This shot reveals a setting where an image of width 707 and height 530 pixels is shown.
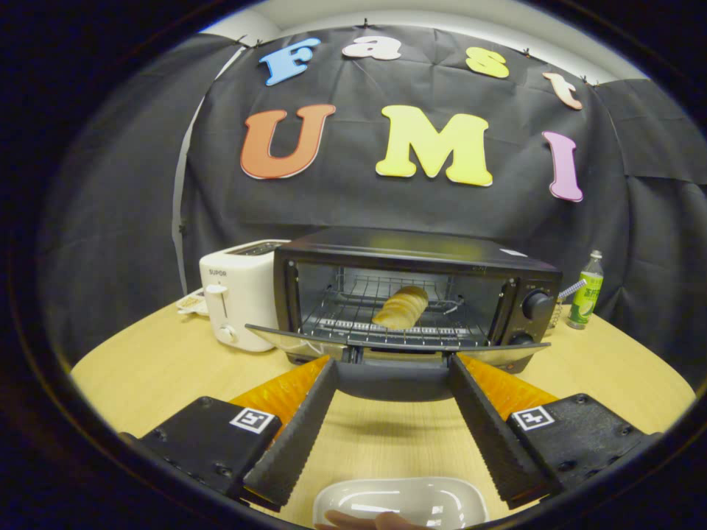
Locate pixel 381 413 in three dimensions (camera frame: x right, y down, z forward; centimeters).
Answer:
(2.1, 17.7, 19.9)

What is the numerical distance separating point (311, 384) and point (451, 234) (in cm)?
62.8

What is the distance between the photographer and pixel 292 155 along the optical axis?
2.128 ft

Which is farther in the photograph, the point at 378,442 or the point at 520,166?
the point at 520,166

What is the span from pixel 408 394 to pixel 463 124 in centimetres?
83.5

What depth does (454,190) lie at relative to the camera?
616mm

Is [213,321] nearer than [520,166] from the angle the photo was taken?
Yes

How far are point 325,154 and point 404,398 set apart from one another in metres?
0.71

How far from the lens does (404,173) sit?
629 millimetres

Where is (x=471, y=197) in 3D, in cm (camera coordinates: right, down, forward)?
(34.0, -23.3, 61.1)

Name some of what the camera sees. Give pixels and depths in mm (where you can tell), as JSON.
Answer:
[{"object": "white pop-up toaster", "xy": [240, 294], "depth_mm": 266}, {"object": "dark door handle", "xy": [393, 381], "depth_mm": 127}, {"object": "black toaster oven", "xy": [417, 254]}, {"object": "wooden table", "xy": [138, 376]}, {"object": "green-labelled bottle", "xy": [586, 291], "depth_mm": 315}, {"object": "wire rack", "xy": [359, 324]}]

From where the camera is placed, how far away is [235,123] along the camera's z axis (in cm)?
63.9

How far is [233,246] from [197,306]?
1.223 feet

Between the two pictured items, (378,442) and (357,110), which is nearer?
(378,442)

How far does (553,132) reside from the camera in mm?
503

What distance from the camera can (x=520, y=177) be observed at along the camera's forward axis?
574 mm

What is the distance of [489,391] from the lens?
0.280ft

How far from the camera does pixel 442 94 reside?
0.56 m
